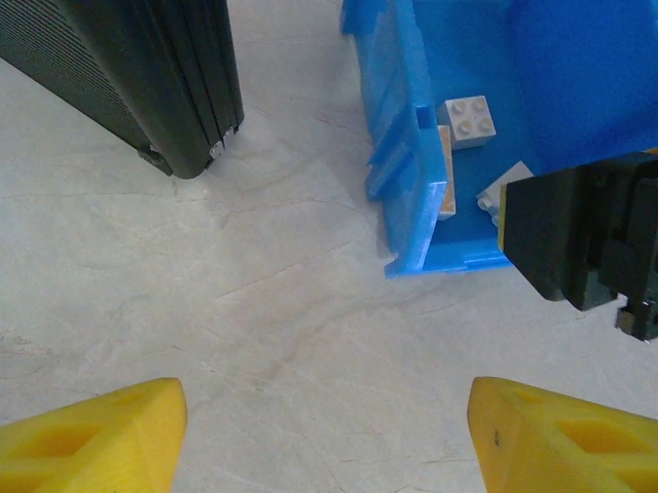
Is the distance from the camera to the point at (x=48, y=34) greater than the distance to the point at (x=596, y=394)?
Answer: no
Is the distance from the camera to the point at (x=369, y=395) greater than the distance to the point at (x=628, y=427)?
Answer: yes
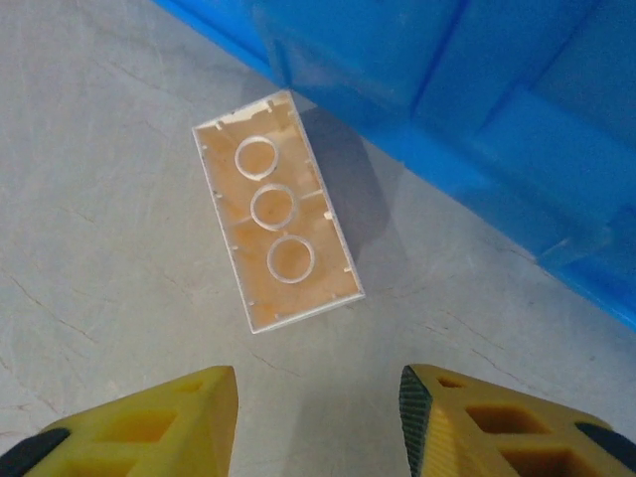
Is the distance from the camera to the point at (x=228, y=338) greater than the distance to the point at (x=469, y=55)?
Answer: yes
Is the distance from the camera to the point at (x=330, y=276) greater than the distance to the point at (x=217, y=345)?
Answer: no
